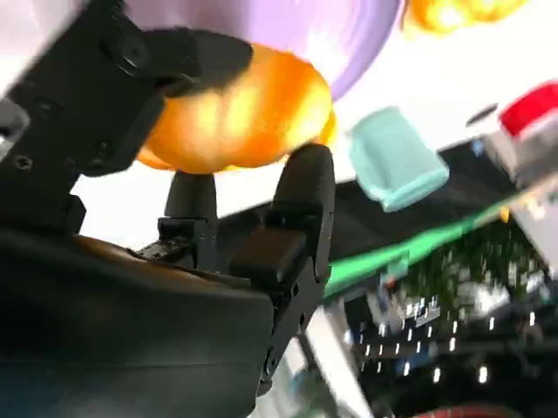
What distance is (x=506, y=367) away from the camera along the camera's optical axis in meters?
3.857

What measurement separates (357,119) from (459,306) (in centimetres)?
430.5

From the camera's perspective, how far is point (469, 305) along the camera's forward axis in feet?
12.864

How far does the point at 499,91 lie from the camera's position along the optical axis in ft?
1.573

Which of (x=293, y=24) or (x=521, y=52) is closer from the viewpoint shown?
(x=293, y=24)

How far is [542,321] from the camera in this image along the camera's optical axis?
12.120 feet

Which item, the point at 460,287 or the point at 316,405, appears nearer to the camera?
the point at 316,405

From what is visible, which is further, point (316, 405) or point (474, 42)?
point (316, 405)

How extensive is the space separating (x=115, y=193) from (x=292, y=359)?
1.443m

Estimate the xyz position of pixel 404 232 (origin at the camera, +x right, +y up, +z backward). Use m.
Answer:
(0.315, -0.051, -0.863)

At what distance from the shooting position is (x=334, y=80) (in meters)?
0.268

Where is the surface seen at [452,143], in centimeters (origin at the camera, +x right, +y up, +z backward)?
(30.9, 12.4, -60.9)

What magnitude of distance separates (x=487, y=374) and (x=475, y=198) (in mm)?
4088

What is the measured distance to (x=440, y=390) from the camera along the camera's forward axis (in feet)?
13.679

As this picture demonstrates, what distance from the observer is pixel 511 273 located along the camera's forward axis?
356.1 cm

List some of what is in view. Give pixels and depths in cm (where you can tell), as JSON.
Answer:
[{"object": "plate", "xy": [349, 26], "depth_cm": 23.0}, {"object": "bread", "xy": [240, 113]}]

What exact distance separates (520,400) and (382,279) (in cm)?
372.3

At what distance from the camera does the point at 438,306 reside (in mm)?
4135
